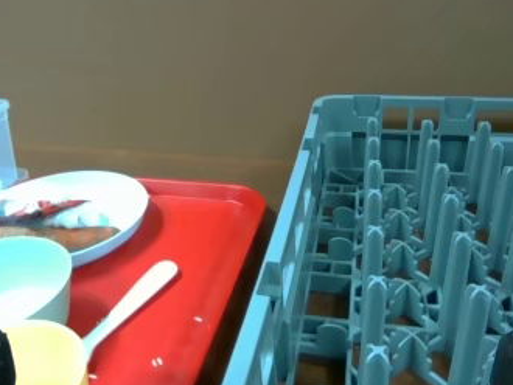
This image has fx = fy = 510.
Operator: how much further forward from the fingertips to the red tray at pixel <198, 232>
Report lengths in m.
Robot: 0.354 metres
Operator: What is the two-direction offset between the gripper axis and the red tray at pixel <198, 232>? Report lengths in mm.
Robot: left: 56 millimetres, then down: 189 millimetres
